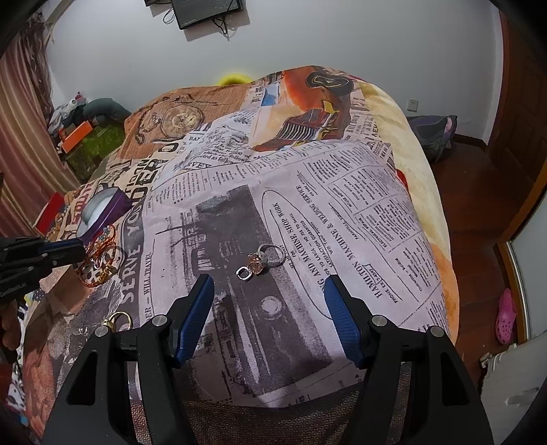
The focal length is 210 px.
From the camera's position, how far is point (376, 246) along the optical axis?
5.65 inches

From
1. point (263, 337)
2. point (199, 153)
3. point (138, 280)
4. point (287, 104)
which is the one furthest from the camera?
point (287, 104)

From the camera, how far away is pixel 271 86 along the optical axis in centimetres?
57.4

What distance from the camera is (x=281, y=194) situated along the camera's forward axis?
0.663 ft

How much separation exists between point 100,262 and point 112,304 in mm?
68

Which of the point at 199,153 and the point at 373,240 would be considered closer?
the point at 373,240

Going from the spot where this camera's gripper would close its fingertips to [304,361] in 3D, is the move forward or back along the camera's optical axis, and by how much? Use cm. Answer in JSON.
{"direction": "back", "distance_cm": 3.0}

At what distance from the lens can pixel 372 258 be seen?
13.9 cm

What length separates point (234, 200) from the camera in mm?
196

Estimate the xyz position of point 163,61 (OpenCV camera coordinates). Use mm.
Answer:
(-700, -1127, 982)

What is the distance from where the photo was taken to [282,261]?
6.12 inches

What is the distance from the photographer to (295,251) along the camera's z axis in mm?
160

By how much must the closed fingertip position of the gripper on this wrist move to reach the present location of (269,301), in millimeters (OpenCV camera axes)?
(1, 12, 1)

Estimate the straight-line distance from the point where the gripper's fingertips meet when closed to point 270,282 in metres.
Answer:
0.014

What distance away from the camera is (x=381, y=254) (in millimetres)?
139

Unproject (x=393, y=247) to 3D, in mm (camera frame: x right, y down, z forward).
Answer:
(96, 16, 139)

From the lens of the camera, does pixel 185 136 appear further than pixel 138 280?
Yes

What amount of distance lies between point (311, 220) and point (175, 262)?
0.118 meters

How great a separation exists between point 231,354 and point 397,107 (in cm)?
58.4

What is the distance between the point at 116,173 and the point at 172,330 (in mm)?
454

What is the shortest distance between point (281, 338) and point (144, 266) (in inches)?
4.78

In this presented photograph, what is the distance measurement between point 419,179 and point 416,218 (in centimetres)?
16.4

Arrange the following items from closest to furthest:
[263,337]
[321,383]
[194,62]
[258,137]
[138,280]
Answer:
1. [321,383]
2. [263,337]
3. [138,280]
4. [258,137]
5. [194,62]

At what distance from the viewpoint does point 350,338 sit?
0.071 m

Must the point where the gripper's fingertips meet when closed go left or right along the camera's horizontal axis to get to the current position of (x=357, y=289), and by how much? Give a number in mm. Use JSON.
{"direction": "right", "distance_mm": 59}

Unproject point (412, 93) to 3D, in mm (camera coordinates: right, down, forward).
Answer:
(985, -898, 960)

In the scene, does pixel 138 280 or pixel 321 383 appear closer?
pixel 321 383
